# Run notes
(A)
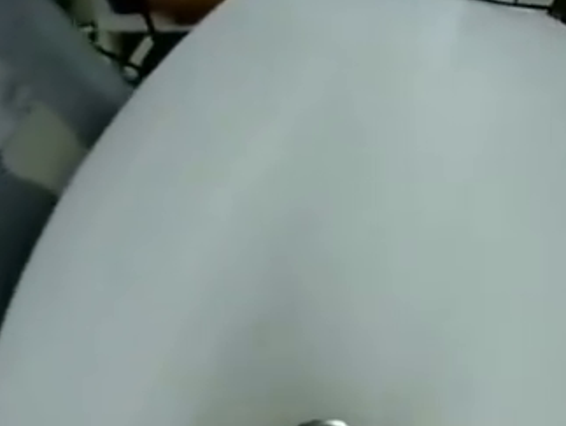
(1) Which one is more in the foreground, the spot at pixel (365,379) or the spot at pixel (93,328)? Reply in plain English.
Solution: the spot at pixel (365,379)
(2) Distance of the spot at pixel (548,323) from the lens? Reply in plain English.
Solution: 4.8 in.
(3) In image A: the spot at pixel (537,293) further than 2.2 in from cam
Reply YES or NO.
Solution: YES
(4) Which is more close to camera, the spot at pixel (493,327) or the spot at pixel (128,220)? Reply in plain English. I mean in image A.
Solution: The spot at pixel (493,327) is nearer.
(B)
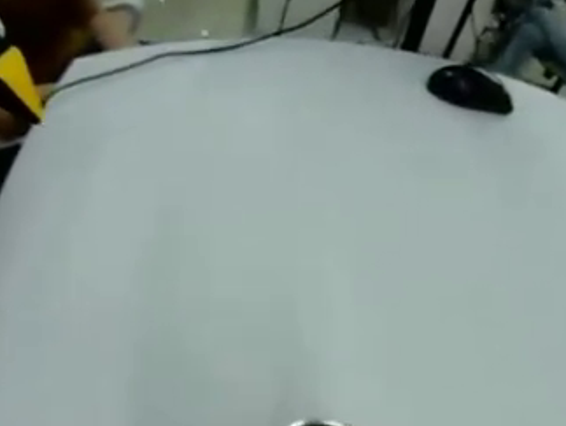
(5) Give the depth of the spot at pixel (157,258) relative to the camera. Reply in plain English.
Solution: Roughly 9.1 in.
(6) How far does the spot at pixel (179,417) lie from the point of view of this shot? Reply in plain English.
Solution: Maybe 6.8 in.
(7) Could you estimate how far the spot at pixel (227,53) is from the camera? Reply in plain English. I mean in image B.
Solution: Roughly 15.7 in.
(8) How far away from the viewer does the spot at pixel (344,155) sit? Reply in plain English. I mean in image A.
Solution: It's 6.8 in away.
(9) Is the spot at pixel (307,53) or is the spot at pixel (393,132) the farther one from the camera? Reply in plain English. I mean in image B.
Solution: The spot at pixel (307,53) is further.
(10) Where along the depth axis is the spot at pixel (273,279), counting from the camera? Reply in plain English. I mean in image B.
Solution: Maybe 9.0 in.
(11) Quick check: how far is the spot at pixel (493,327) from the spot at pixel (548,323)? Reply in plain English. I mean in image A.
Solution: ~1.1 in
